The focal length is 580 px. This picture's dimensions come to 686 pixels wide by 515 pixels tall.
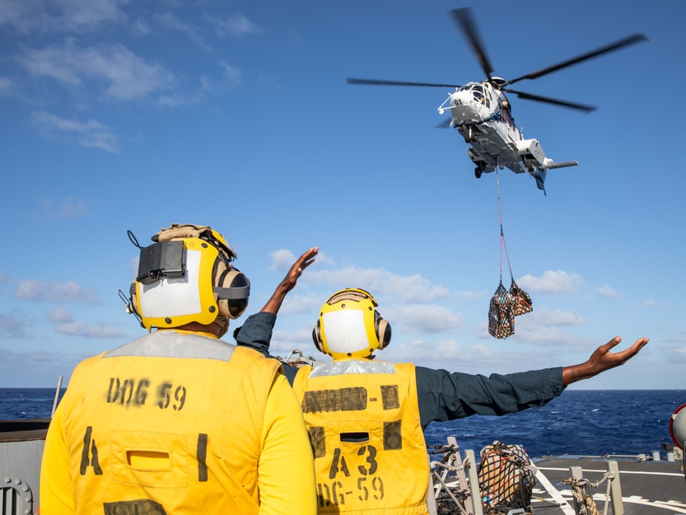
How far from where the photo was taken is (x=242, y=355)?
2301 millimetres

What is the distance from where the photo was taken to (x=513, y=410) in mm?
3509

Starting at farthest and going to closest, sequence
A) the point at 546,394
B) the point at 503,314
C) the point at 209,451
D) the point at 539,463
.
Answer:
the point at 539,463 > the point at 503,314 > the point at 546,394 > the point at 209,451

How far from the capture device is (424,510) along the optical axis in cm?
391

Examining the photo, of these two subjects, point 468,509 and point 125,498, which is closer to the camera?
point 125,498

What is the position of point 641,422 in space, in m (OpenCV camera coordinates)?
(40.61, 22.38, 76.87)

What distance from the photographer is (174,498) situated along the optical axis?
2183 millimetres

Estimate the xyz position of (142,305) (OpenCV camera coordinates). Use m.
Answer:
(-0.88, 0.21, 2.58)

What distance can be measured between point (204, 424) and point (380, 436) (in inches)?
76.2

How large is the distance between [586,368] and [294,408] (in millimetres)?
2019

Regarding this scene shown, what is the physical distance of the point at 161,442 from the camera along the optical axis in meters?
2.18

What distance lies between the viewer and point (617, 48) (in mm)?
16699

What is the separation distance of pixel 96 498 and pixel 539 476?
65.0 ft

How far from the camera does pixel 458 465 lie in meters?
11.1

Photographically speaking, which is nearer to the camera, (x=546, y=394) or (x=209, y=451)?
(x=209, y=451)

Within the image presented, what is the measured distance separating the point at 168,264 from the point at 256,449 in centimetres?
87

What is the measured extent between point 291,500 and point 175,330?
34.3 inches

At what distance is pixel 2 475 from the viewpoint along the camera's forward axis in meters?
4.83

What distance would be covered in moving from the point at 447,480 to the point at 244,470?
1852cm

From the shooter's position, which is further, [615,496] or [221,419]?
[615,496]

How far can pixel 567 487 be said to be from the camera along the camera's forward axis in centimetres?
1777

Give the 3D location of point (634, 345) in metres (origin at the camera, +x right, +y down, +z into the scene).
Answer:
(1.71, 0.52, 3.32)

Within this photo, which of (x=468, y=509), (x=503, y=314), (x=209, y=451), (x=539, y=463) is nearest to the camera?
(x=209, y=451)
